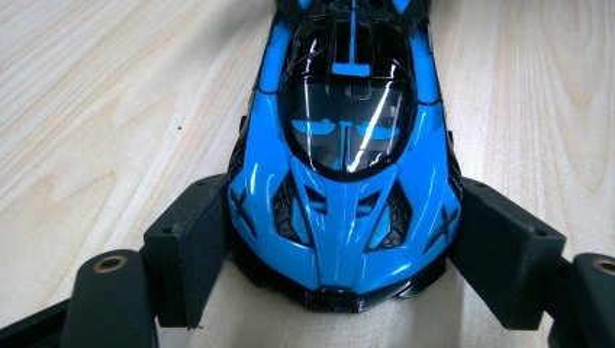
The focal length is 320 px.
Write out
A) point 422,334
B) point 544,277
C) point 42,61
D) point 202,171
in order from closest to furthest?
point 544,277, point 422,334, point 202,171, point 42,61

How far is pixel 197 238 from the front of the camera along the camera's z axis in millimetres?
67

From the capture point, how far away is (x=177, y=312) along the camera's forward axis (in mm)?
64

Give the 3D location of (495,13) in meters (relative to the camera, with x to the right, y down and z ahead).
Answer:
(0.098, -0.084, 0.164)

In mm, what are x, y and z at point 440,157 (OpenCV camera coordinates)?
(35, -4, 83)

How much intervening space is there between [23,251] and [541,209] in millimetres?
176

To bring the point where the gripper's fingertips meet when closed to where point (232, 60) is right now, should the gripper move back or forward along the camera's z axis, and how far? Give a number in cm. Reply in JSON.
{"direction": "forward", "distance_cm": 3.4}

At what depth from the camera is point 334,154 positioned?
85mm

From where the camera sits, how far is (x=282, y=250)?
77 millimetres

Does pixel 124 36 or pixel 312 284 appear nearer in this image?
pixel 312 284

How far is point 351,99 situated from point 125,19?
0.471 ft

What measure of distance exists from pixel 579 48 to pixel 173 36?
19.8 centimetres

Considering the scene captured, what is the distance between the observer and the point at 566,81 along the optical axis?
14.0cm

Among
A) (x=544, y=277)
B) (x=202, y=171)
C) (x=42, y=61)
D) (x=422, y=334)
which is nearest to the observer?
(x=544, y=277)

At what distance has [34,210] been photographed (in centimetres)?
11.0

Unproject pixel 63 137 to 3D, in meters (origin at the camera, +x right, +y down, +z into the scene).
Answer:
(-0.098, -0.015, 0.126)

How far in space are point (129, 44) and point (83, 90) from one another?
0.03m

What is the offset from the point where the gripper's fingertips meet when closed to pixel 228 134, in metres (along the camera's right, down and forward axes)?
(-0.041, -0.023, 0.012)

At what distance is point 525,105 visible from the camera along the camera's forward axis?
0.13 m

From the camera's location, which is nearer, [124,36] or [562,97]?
[562,97]

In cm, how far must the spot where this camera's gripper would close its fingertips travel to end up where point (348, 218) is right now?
3.6

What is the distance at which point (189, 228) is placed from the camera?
0.06 meters

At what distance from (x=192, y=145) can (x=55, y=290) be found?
0.06 m

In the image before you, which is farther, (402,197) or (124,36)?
(124,36)

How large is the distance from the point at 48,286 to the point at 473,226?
125mm

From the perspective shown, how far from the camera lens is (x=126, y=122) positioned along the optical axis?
12.9 cm

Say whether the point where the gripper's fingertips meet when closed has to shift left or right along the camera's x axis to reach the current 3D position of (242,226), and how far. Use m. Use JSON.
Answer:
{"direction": "left", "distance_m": 0.026}
